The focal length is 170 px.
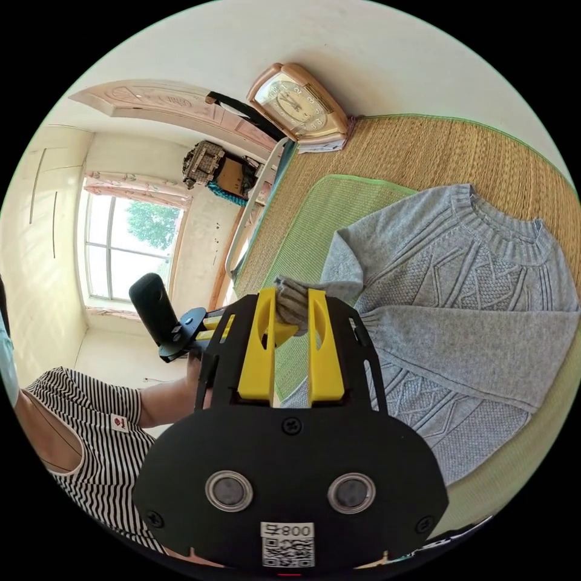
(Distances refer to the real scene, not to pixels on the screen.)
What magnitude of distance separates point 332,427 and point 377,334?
0.985 feet

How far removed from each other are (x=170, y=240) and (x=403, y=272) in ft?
10.96

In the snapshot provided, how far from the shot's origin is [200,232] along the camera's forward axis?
8.169ft

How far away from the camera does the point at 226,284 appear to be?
295.8cm

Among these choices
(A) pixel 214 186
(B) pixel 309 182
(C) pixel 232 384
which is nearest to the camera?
(C) pixel 232 384

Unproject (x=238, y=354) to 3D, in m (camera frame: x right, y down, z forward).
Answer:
(-0.024, 0.027, 0.072)

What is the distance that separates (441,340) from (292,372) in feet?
1.31

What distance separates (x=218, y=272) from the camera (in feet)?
9.94

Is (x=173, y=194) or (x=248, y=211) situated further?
(x=173, y=194)

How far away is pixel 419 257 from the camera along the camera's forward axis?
243mm

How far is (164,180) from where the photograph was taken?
1766 mm

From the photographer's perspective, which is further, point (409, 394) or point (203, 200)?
point (203, 200)

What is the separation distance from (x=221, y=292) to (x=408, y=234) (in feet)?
10.68

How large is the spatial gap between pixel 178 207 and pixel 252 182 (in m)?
1.40

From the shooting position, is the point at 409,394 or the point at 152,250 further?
the point at 152,250

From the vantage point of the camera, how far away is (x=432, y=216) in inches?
8.72

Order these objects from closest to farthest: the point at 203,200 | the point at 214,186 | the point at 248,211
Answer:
the point at 248,211 → the point at 214,186 → the point at 203,200

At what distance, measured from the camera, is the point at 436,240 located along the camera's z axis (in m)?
0.22

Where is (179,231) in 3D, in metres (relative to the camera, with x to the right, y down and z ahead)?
(-1.883, -1.072, 2.349)

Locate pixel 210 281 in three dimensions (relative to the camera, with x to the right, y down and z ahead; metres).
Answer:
(-1.598, -0.275, 3.074)

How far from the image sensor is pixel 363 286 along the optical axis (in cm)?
32.7

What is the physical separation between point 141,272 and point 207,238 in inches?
61.32

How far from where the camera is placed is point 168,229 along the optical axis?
2328 millimetres
